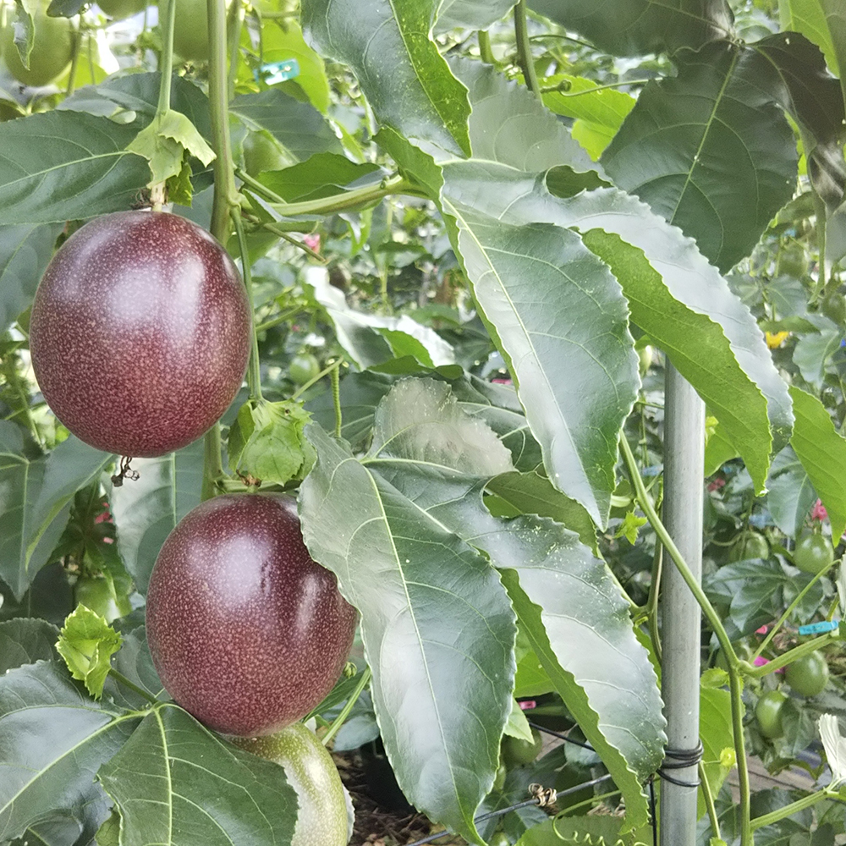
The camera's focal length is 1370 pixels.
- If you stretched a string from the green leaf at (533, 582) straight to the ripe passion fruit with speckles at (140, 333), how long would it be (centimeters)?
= 12.7
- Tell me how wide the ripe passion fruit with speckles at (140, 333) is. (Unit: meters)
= 0.060
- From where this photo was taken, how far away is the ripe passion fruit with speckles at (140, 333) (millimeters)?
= 368
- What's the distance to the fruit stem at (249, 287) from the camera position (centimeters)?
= 41.4
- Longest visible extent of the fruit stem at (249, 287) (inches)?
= 2.3
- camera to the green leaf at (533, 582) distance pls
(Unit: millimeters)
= 380
